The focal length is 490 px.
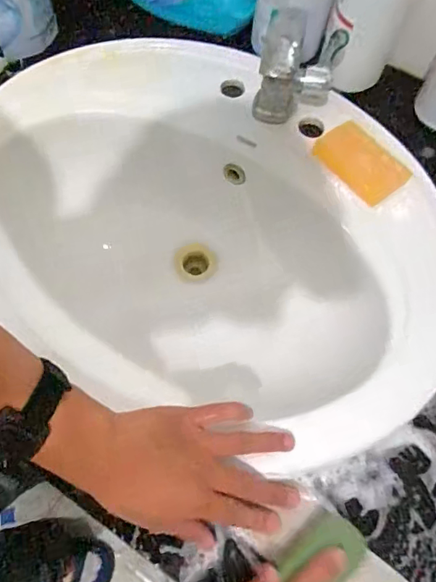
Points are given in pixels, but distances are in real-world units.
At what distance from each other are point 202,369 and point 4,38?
45.2cm

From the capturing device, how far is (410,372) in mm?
461

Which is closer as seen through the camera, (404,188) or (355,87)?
(404,188)

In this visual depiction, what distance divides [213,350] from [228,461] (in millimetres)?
181

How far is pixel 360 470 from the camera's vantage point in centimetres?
43.8

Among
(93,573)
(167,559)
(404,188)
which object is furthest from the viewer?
(93,573)

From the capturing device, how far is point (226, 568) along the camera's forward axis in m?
0.41

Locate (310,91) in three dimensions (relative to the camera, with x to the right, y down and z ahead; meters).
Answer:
(0.093, -0.206, 0.522)

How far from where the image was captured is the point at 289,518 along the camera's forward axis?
417 millimetres

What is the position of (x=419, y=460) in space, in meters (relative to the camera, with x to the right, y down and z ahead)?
(0.169, 0.145, 0.442)

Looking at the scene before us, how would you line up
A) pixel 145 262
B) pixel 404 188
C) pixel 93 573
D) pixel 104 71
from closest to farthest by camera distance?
pixel 404 188 → pixel 104 71 → pixel 145 262 → pixel 93 573

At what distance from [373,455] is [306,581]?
125 millimetres

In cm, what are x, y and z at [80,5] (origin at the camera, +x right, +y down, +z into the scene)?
(-18.0, -37.0, 62.3)

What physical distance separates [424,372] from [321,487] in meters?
0.14

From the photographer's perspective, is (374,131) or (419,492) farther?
(374,131)

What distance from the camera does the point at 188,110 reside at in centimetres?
57.4

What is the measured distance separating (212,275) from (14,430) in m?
0.37

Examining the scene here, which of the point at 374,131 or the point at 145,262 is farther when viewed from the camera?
the point at 145,262

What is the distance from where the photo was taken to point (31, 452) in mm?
327

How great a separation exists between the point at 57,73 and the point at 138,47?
10.1 centimetres

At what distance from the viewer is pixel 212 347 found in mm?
573

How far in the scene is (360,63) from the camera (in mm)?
559

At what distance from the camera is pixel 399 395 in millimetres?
453
